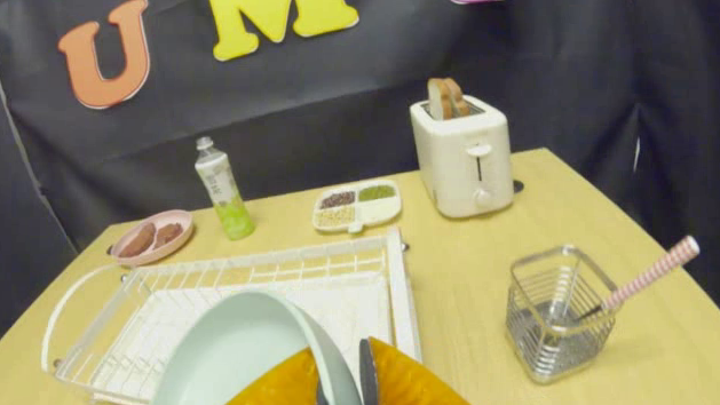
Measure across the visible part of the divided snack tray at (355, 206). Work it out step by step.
Actual size ≈ 16.9 cm
Edge pixels: (311, 216), (400, 199)
Size in the image = √((400 - 311)² + (216 - 199)²) = 91 px
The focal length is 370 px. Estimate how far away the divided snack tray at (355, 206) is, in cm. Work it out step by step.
Depth = focal length × actual size / size in the image = 370 × 16.9 / 91 = 68.7 cm
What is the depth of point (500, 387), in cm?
28.3
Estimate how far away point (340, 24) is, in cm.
73.1
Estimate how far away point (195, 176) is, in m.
0.89
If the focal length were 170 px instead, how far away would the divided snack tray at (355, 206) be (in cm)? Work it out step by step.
Depth = focal length × actual size / size in the image = 170 × 16.9 / 91 = 31.6 cm
